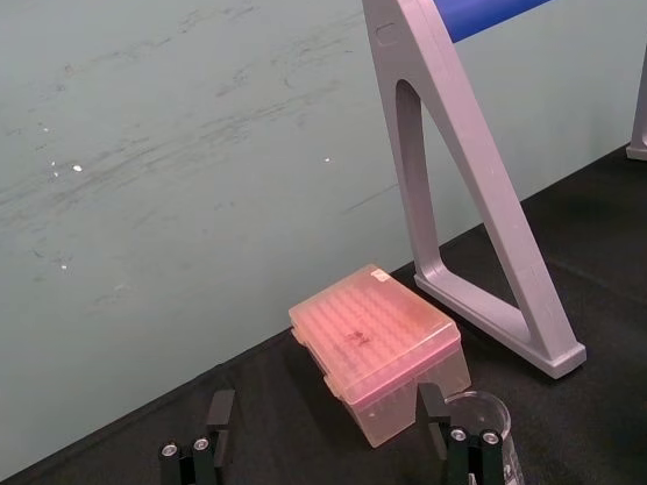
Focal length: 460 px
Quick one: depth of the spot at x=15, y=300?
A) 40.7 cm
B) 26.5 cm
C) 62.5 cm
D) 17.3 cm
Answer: C
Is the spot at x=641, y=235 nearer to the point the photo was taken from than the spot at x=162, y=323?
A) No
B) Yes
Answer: B
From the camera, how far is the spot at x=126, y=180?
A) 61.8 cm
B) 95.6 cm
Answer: A
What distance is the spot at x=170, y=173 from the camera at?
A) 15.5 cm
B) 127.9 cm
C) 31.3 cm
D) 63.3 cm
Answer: D
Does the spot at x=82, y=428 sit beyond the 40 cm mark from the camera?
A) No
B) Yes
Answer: B
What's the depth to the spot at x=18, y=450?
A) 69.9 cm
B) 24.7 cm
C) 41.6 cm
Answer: A
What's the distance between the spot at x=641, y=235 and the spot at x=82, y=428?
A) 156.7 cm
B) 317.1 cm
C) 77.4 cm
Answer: C
